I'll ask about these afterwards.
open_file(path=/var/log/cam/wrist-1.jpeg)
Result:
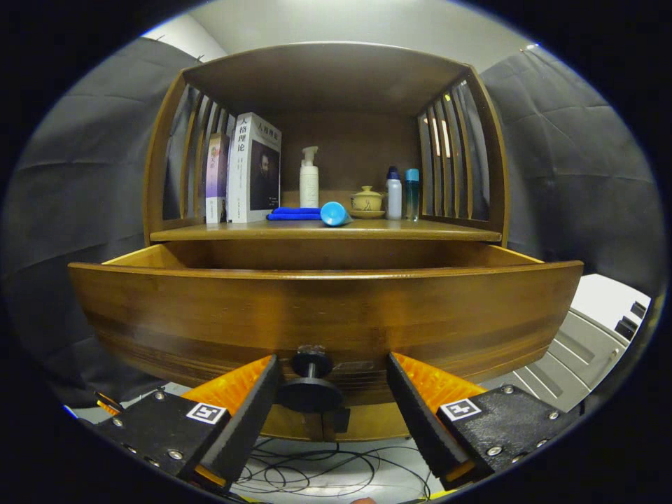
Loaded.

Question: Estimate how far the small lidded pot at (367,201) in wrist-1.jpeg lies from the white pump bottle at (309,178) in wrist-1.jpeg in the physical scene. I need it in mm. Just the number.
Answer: 145

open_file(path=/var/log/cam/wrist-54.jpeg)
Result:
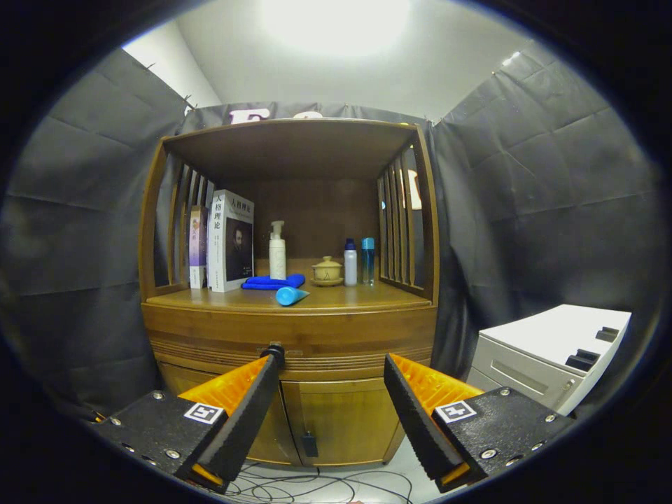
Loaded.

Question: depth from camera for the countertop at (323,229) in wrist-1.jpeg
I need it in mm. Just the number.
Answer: 276

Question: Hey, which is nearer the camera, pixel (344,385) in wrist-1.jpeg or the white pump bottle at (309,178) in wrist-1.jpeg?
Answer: pixel (344,385) in wrist-1.jpeg

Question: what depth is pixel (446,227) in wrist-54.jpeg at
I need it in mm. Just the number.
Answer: 1274

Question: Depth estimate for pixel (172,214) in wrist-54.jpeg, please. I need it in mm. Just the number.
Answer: 429

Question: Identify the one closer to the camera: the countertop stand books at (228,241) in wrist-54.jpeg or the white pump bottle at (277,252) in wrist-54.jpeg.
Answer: countertop stand books

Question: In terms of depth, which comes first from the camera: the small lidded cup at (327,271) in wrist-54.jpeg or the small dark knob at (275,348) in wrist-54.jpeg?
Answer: small dark knob

